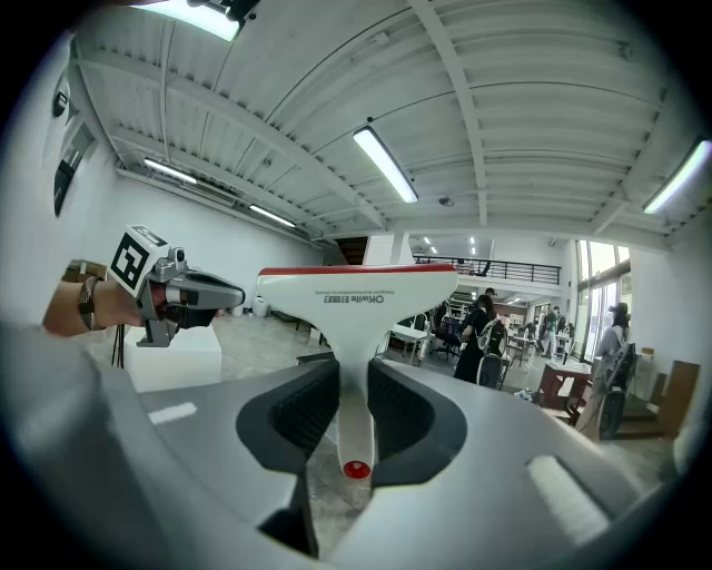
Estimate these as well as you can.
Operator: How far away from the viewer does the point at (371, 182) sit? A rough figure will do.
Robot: 2.4 meters
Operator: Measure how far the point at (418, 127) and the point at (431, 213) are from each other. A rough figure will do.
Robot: 1.7 meters
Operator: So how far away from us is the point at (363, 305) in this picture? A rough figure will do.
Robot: 0.1 meters
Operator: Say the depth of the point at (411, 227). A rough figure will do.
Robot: 3.1 meters
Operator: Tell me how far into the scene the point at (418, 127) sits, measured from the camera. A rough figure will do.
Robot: 1.3 meters
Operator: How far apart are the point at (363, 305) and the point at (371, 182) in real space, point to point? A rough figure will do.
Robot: 2.7 meters
